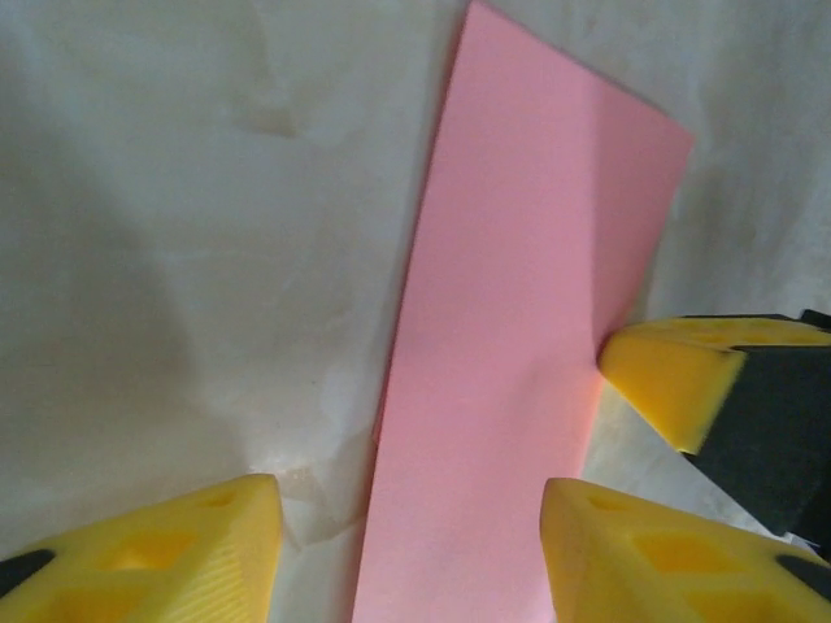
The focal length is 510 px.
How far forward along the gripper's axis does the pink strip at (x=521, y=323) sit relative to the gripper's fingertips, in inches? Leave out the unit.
2.2
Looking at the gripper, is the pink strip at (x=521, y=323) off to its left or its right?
right
